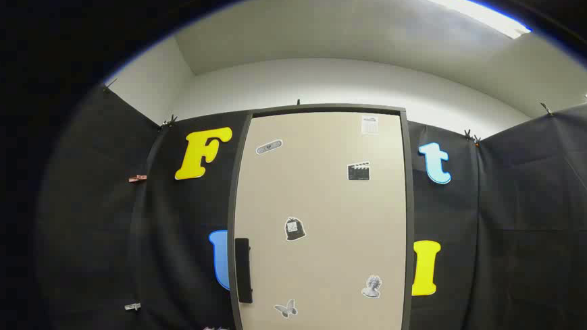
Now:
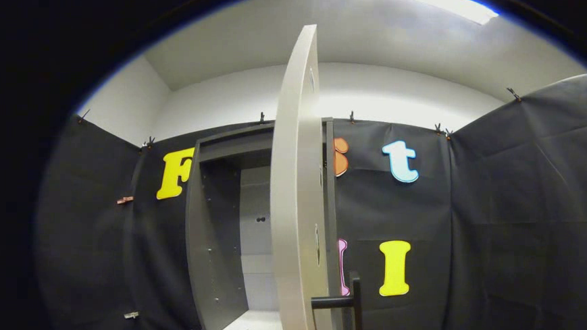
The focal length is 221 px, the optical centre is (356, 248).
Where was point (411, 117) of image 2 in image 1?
[442, 120]
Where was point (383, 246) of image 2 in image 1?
[416, 246]
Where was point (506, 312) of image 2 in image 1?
[526, 311]
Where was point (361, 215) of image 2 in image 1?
hidden
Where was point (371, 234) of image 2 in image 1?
hidden
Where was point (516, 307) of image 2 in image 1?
[536, 306]
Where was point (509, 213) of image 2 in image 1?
[534, 219]
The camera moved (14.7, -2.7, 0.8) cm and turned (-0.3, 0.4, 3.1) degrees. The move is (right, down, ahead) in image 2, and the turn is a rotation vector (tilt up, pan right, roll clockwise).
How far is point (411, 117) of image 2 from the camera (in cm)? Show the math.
Same point in image 1: (442, 120)
Lens distortion: too large to triangulate
Depth ≈ 103.1 cm
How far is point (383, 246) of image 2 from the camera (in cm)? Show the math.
Same point in image 1: (416, 246)
Lens distortion: small
With the camera's turn undone = (416, 246) rotated by (0.3, -0.4, -3.1) degrees = (414, 242)
Shift in x = 414 − 383 = 31 px
Pixels from centre = 414 − 356 = 58 px
Depth = (focal length × move right − pixels from centre × move ahead) ÷ shift = (221 × 14.7 − 58 × 0.8) ÷ 31 = (3248.7 − 46.4) ÷ 31 = 3202.3 ÷ 31 = 103.3 cm
